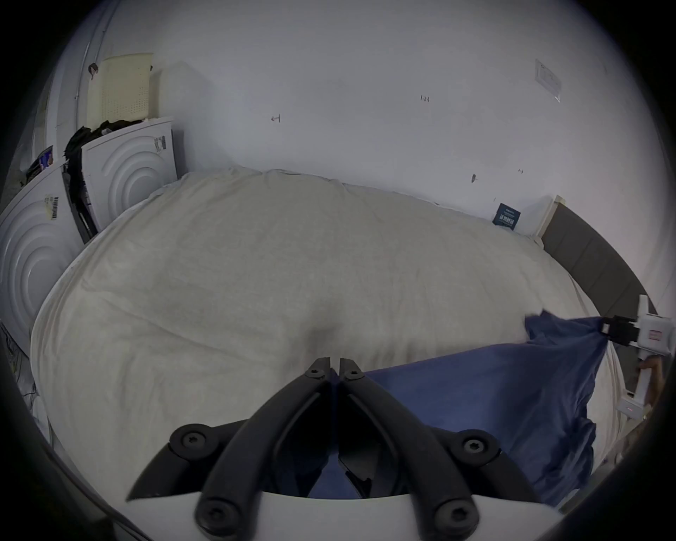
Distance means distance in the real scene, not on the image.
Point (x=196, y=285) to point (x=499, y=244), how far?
0.928 meters
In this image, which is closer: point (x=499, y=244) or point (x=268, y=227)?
point (x=268, y=227)
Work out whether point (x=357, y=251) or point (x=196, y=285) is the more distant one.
point (x=357, y=251)
